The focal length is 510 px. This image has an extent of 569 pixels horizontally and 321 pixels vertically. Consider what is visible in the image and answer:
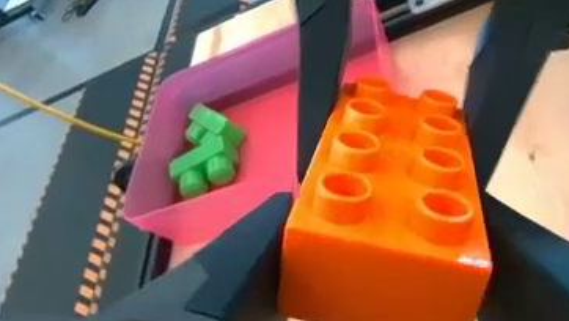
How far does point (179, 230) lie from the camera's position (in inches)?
18.31

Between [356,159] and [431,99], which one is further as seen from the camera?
[431,99]

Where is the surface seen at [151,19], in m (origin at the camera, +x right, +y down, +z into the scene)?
(-0.767, -0.823, 3.001)

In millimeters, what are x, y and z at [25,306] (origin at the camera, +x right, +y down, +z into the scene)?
(-960, 541, 2014)

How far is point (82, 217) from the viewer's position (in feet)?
7.077

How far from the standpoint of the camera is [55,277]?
2.014m

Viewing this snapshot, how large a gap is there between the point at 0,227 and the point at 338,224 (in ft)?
8.969

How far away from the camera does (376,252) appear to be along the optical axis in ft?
0.251

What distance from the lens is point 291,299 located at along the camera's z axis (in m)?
0.085

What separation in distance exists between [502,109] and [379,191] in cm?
4.7

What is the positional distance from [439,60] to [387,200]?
41.0cm

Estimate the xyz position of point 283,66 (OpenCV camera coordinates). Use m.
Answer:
(0.000, -0.099, 0.537)

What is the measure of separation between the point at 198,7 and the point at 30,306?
163.3cm

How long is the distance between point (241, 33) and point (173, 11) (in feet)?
7.851

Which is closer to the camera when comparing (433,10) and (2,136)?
(433,10)

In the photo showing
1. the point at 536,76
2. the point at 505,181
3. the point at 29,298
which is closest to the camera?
the point at 536,76

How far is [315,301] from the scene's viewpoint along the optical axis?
8.4cm

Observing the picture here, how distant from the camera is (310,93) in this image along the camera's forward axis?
11.9 centimetres

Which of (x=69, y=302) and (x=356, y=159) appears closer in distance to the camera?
(x=356, y=159)

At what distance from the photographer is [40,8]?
412.1cm

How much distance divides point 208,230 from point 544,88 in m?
0.309

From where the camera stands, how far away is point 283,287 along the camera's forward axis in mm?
84

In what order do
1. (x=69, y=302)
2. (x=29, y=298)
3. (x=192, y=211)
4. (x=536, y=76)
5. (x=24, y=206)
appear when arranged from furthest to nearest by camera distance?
(x=24, y=206)
(x=29, y=298)
(x=69, y=302)
(x=192, y=211)
(x=536, y=76)
